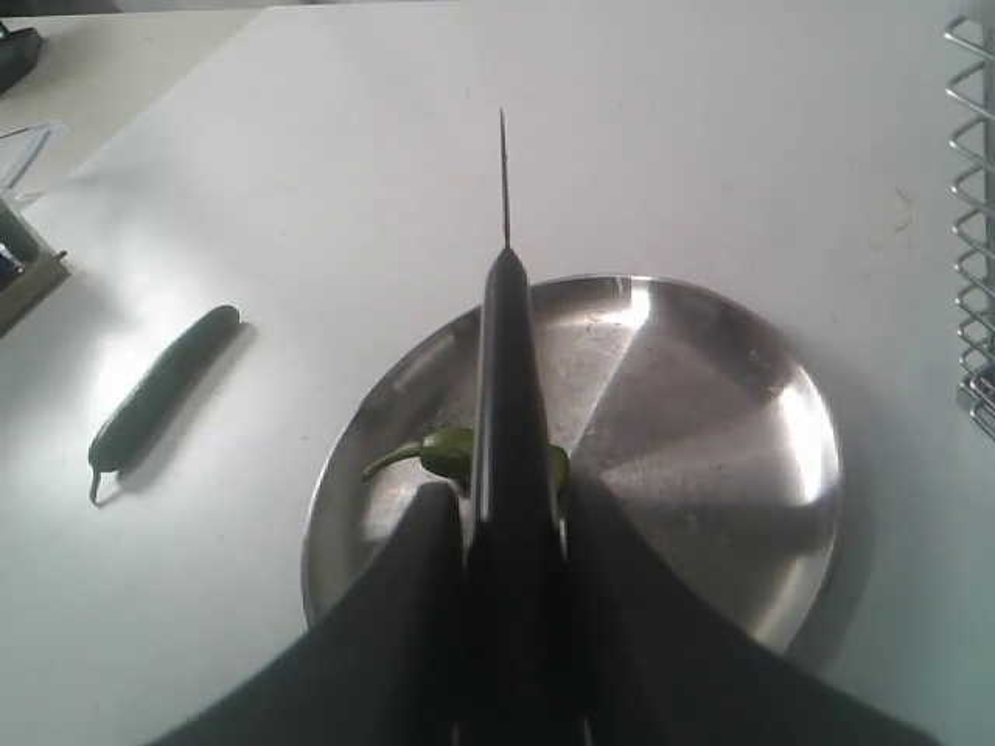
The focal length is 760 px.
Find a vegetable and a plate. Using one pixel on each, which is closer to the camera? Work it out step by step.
Vegetable: pixel (164, 384), depth ~ 54.4 cm
Plate: pixel (681, 403), depth ~ 38.3 cm
Compare the depths: 38.3 < 54.4
Answer: plate
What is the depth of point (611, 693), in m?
0.06
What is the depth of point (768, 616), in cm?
30.5
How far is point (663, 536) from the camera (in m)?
0.34
